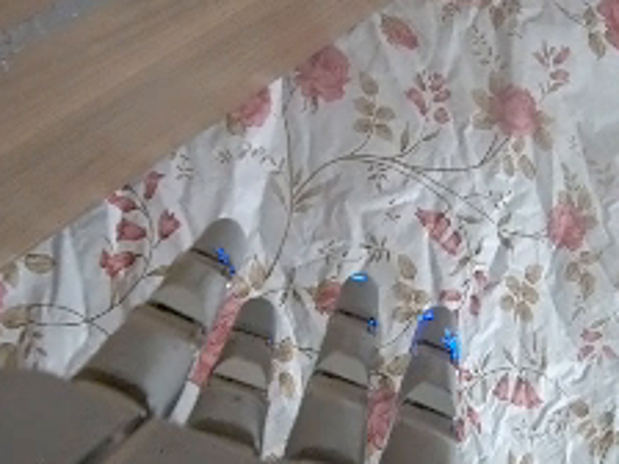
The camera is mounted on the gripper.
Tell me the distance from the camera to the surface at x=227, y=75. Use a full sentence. The photo places the surface at x=227, y=75 at a depth of 53.4 cm.
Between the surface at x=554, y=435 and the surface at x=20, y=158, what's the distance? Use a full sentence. Going straight from the surface at x=554, y=435 to the surface at x=20, y=158 covers 51.8 cm.
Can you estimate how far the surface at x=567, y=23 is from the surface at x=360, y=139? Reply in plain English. Straight-line distance, the surface at x=360, y=139 to the surface at x=567, y=23: 28.5 cm.
